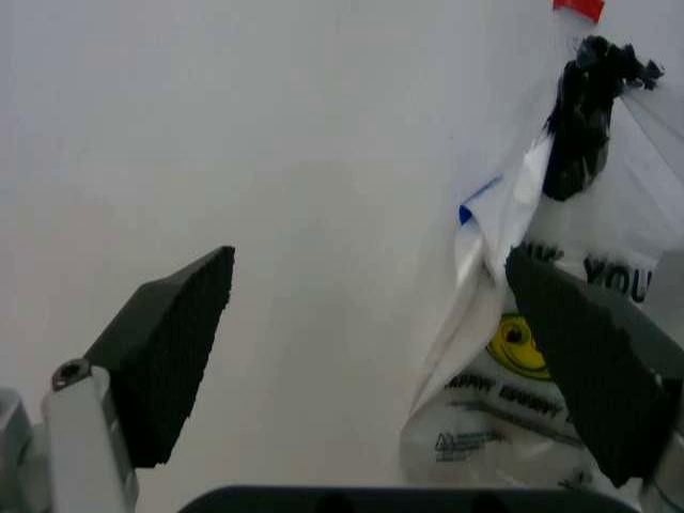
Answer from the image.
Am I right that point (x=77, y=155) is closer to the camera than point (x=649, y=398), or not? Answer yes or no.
No
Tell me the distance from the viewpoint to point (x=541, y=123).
437 mm
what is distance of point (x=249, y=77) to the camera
441 mm
